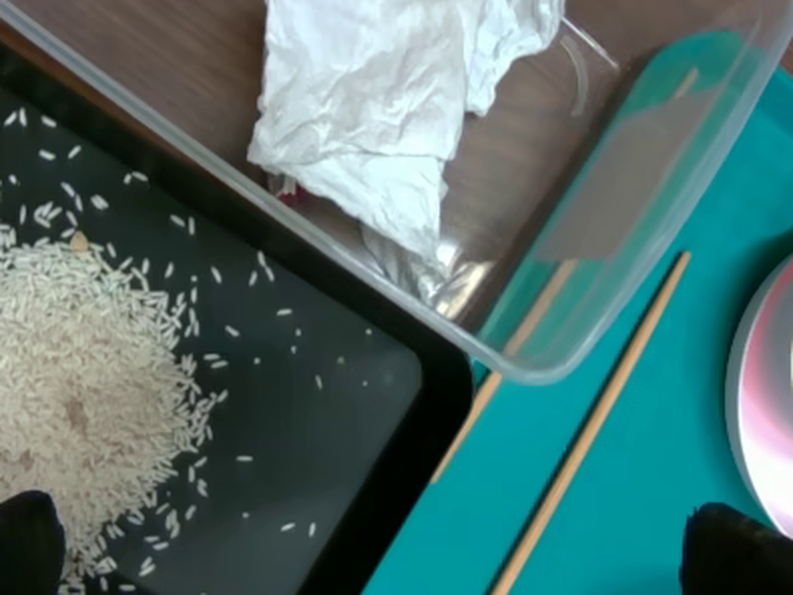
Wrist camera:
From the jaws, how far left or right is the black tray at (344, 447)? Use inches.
0.6 inches left

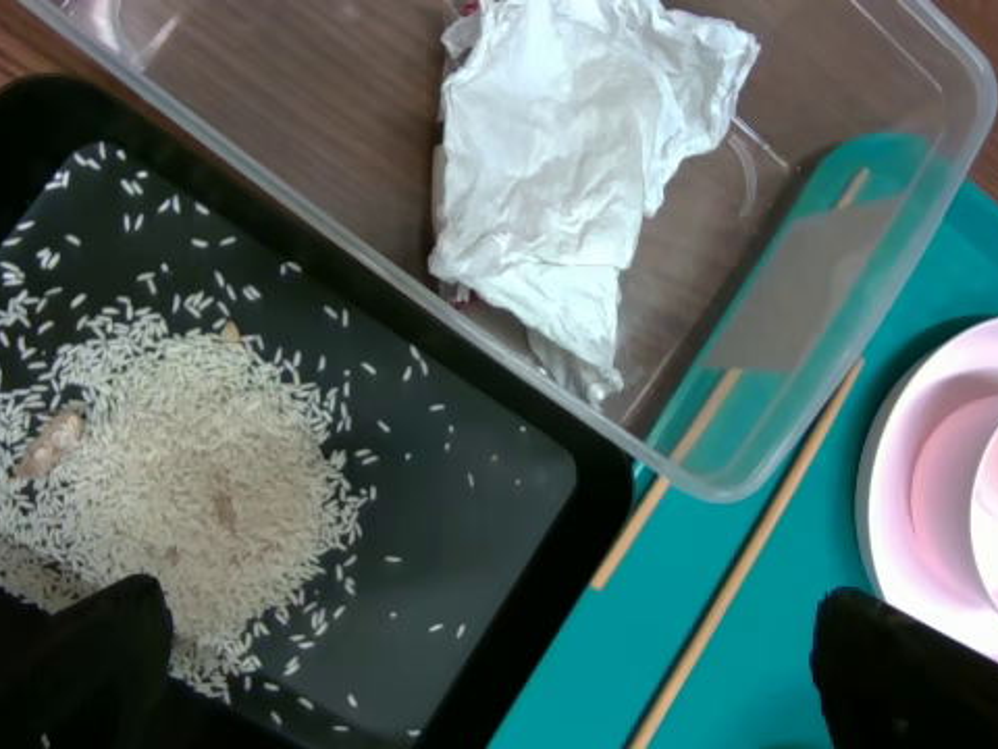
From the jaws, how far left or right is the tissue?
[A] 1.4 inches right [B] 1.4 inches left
[A] 1.4 inches right

